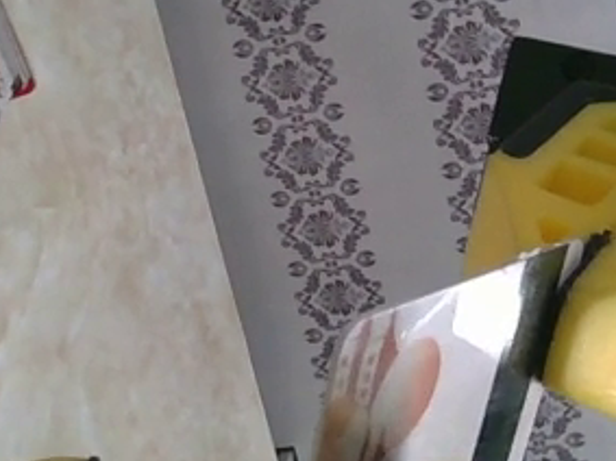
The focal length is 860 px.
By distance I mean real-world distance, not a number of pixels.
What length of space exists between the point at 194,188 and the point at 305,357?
0.183 m

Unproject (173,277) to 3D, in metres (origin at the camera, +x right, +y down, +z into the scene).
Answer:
(-0.088, 0.030, 0.552)

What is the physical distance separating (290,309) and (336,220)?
0.086 meters

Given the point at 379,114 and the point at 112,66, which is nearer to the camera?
the point at 112,66

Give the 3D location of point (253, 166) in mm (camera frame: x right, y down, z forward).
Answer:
(-42, -50, 657)

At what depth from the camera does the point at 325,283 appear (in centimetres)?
68.3

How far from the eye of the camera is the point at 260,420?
68.2cm

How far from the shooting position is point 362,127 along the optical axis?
635 mm

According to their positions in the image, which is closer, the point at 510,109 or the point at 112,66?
the point at 510,109

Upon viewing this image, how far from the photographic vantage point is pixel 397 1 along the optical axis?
1.971ft

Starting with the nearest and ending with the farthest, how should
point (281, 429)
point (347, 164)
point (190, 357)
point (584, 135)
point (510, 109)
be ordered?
point (584, 135), point (510, 109), point (190, 357), point (347, 164), point (281, 429)

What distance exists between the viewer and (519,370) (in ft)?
0.382

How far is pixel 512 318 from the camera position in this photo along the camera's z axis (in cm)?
10.9

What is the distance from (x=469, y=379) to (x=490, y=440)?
1.6 cm

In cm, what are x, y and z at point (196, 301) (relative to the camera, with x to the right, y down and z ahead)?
(-7.6, 4.8, 58.5)

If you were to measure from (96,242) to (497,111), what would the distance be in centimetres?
30.3

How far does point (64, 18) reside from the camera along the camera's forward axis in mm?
452

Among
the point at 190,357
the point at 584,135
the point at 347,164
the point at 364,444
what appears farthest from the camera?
the point at 347,164

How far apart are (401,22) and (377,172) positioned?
0.112 metres

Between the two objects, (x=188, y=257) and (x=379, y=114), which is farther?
(x=379, y=114)

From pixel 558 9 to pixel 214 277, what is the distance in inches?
11.96

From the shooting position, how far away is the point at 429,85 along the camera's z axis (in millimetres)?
617

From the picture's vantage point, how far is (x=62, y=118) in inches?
17.10
